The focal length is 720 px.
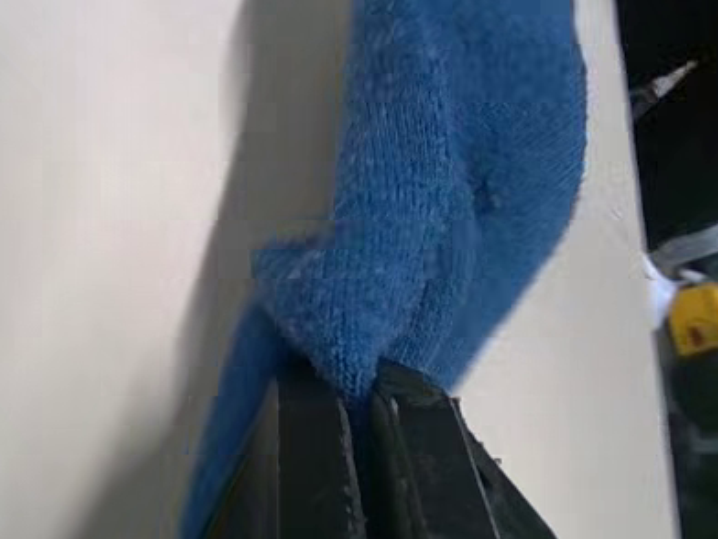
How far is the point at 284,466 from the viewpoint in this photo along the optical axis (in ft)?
0.22

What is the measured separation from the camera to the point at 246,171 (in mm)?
120

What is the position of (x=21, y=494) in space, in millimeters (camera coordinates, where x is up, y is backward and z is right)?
(-25, -75, -37)

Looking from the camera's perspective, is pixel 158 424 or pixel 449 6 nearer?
pixel 158 424

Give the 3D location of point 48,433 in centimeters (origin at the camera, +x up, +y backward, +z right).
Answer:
(-1.9, -8.0, -3.6)

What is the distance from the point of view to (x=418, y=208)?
0.10 metres

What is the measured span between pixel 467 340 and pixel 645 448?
7.5cm

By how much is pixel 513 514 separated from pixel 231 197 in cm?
6.8

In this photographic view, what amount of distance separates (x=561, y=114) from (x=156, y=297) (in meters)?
0.08

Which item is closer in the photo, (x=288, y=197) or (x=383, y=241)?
(x=383, y=241)

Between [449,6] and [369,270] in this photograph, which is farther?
[449,6]

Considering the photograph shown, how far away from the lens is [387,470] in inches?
2.72

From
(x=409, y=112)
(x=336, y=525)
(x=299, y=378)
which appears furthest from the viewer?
(x=409, y=112)

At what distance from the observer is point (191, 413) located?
92mm

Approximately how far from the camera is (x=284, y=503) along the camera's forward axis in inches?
2.49

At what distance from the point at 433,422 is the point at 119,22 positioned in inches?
3.31

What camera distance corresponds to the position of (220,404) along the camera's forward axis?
0.09 m

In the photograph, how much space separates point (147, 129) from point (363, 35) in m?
0.04

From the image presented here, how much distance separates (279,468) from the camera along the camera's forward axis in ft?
0.22

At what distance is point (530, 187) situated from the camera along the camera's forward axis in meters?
0.14

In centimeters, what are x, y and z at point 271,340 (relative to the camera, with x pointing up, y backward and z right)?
(-0.9, -9.3, -1.1)

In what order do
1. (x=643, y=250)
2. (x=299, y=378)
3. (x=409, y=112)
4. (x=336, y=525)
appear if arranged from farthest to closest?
(x=643, y=250) > (x=409, y=112) > (x=299, y=378) > (x=336, y=525)
